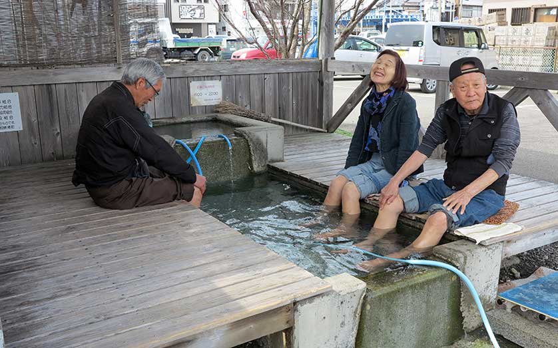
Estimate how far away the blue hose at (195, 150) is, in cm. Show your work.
Opposite edges: (203, 135), (188, 162)
Actual size ≈ 30.2 cm
Size in pixels = √((203 − 188)² + (162 − 135)²) = 31 px
Focal length ≈ 530 px
Distance = focal length × actual size / size in pixels = 530 × 30.2 / 31 = 516.3 cm
